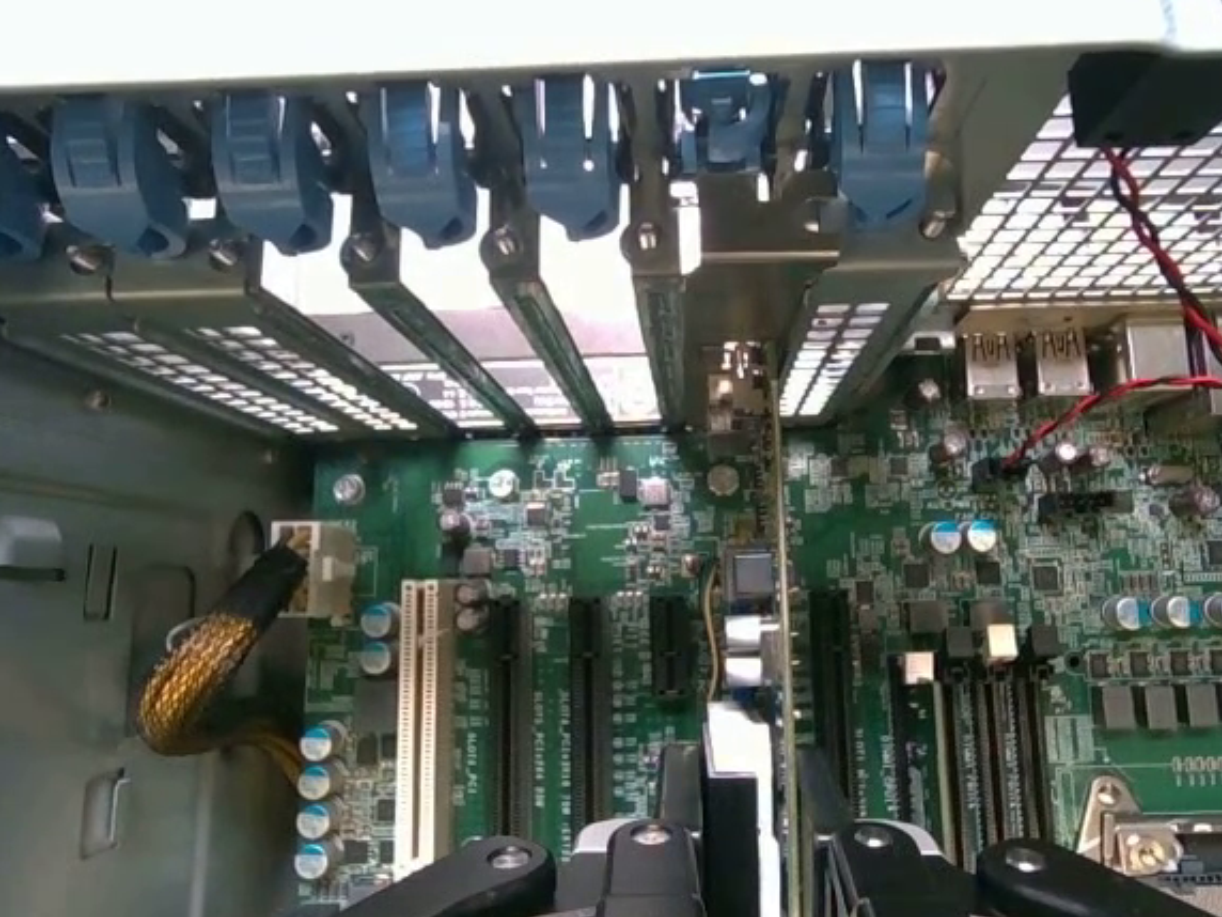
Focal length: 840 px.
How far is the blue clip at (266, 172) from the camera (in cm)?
10.8
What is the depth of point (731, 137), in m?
0.12
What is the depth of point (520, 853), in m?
0.10
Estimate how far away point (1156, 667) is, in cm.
21.2
